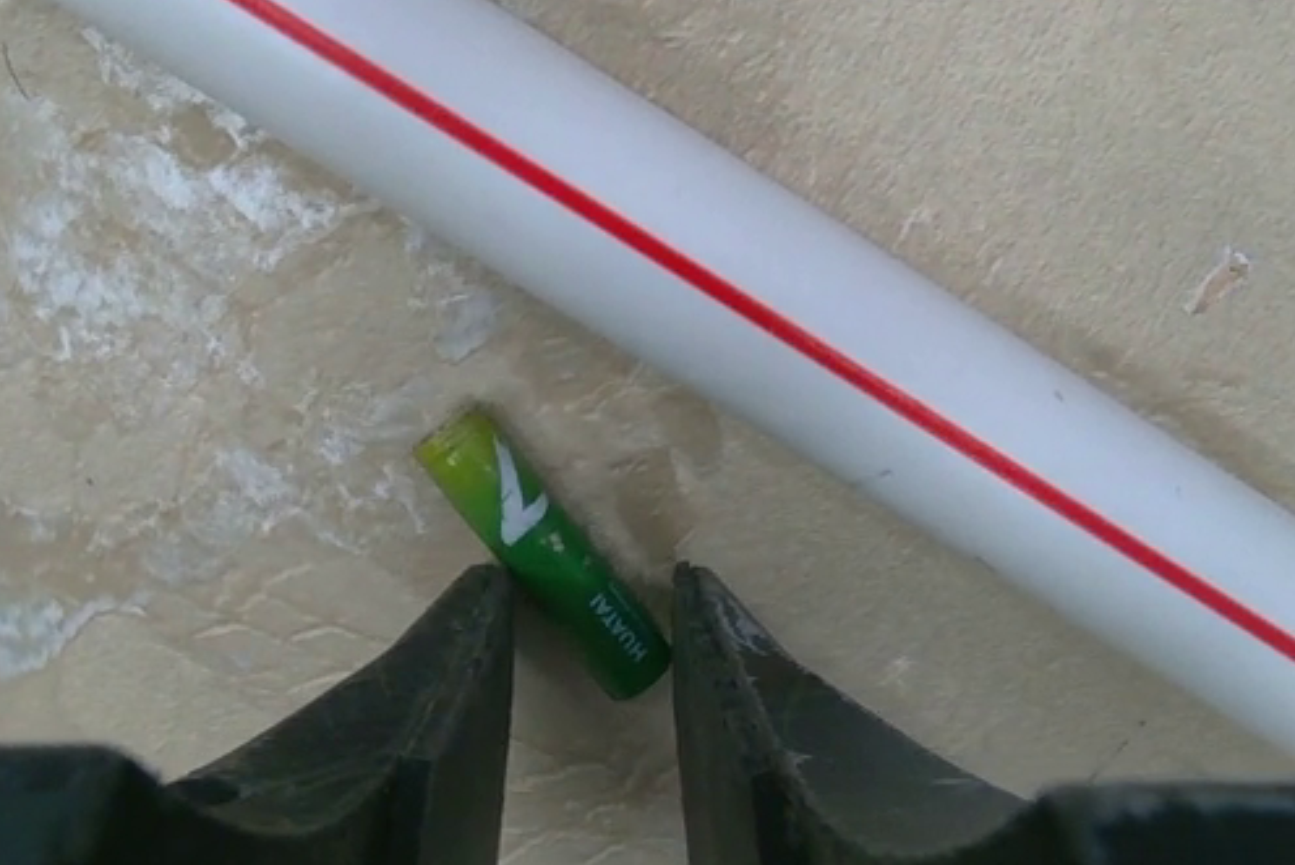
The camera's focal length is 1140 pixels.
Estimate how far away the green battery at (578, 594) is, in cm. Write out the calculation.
Real size ≈ 4.3 cm
Edge pixels: (445, 426), (651, 686)
Size in pixels = √((651 - 445)² + (686 - 426)²) = 332 px
Depth = focal length · real size / size in pixels = 1140 · 4.3 / 332 = 14.8 cm
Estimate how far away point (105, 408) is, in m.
0.148
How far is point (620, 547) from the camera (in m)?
0.151
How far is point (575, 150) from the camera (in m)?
0.115
